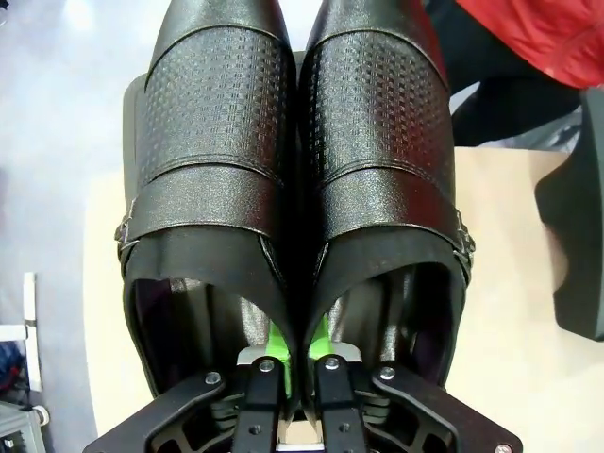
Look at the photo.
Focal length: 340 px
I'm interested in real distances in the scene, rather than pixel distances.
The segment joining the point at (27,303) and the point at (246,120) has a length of 1589 mm.
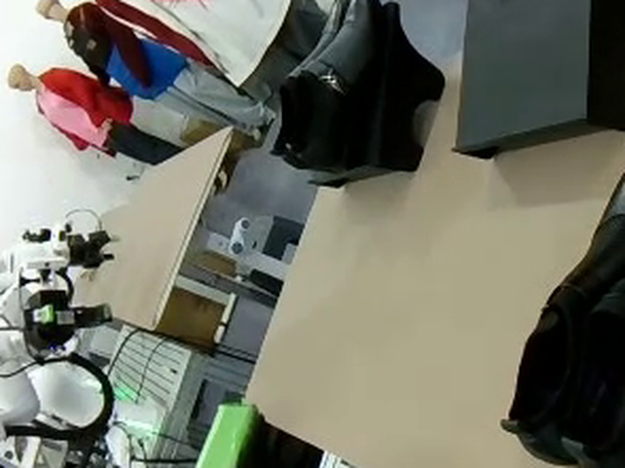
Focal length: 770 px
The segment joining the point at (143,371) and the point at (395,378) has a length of 1694 mm.
